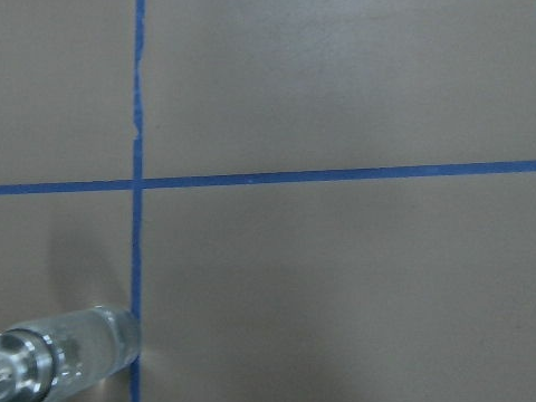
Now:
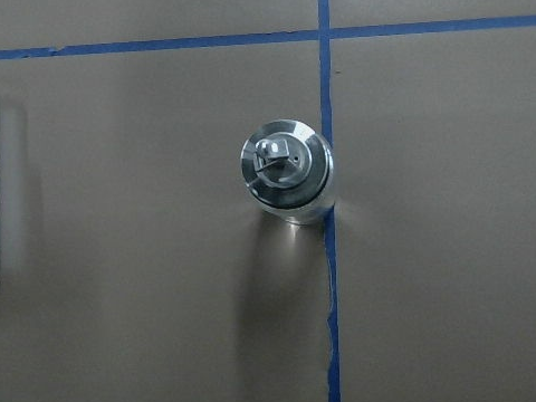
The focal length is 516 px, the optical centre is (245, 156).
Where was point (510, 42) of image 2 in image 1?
[301, 196]
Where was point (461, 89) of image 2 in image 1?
[256, 241]
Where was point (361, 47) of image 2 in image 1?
[169, 198]
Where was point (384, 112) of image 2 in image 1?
[188, 261]
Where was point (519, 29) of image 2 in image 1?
[310, 183]
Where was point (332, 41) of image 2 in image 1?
[145, 191]
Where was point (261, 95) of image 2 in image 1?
[79, 243]
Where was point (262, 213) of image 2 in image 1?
hidden
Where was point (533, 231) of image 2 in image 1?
[315, 380]
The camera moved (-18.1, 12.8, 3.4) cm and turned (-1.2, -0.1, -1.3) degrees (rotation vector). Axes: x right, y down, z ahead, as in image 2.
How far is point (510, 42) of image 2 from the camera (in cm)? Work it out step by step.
In image 1: (301, 196)
Lens distortion: small
Corrected for the turn = (301, 196) rotated by (1.2, 0.1, 1.3) degrees = (301, 186)
Shift in x = 301 - 510 = -209 px
Pixels from centre = 301 - 245 = 56 px
Depth = (focal length * move right - pixels from centre * move ahead) / shift = (516 * (-18.1) - 56 * 3.4) / (-209) = (-9339.6 - 190.4) / (-209) = -9530 / (-209) = 45.6 cm
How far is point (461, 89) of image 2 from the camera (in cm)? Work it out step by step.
In image 1: (256, 241)
Lens distortion: small
Corrected for the turn = (256, 241) rotated by (1.2, 0.1, 1.3) degrees = (255, 230)
Shift in x = 255 - 461 = -206 px
Pixels from centre = 255 - 245 = 10 px
Depth = (focal length * move right - pixels from centre * move ahead) / shift = (516 * (-18.1) - 10 * 3.4) / (-206) = (-9339.6 - 34) / (-206) = -9373.6 / (-206) = 45.5 cm
